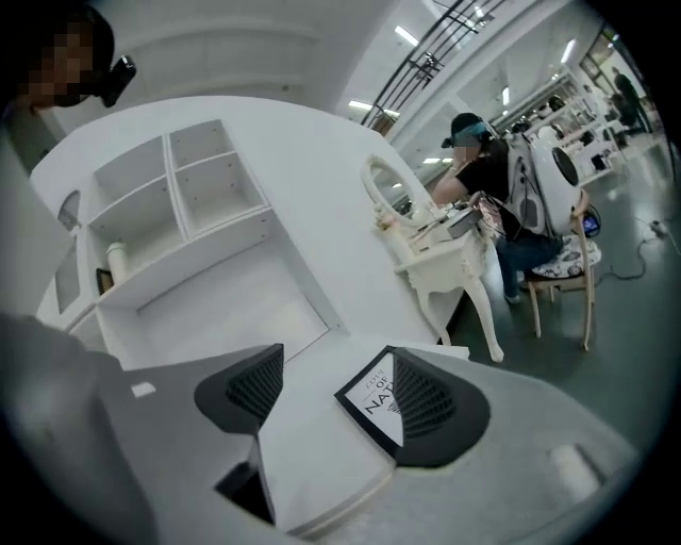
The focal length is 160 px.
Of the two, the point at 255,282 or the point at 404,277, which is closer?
the point at 255,282

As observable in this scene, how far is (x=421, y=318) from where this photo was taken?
980mm

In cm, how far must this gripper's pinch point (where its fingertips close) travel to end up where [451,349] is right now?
23.1

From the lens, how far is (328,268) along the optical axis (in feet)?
2.571

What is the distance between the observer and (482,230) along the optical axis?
0.843m

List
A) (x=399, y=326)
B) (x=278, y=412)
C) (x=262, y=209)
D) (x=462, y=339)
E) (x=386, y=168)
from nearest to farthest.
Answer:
(x=278, y=412)
(x=262, y=209)
(x=399, y=326)
(x=462, y=339)
(x=386, y=168)

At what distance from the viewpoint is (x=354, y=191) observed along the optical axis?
1.027m

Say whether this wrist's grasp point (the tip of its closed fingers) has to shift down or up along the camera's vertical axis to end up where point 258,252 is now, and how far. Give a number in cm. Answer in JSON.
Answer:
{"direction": "up", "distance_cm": 12.8}

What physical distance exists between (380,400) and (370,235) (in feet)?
2.896

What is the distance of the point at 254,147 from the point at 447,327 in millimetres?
1867

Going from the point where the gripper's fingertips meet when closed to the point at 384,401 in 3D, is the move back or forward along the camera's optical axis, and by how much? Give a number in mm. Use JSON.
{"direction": "forward", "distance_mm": 91}

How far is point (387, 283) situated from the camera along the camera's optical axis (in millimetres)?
927

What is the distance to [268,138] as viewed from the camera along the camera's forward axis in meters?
0.836

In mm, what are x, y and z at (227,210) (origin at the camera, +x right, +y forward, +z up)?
(-522, 644, 280)

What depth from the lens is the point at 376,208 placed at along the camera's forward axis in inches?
41.54

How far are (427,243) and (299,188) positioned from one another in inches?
31.74

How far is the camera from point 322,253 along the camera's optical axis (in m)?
0.793

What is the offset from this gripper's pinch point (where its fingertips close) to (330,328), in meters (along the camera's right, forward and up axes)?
(-0.026, 0.542, -0.193)

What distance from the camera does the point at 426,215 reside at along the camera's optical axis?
4.097 ft

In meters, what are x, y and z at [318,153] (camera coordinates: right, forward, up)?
(-0.137, 0.985, 0.816)

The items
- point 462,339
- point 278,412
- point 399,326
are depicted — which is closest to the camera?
point 278,412

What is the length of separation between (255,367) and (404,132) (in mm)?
4022

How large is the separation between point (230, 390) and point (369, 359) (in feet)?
1.122

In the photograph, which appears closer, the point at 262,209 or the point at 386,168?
the point at 262,209

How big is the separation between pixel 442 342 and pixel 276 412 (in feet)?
3.891

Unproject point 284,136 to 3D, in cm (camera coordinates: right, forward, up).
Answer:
(-37.2, 89.9, 92.3)
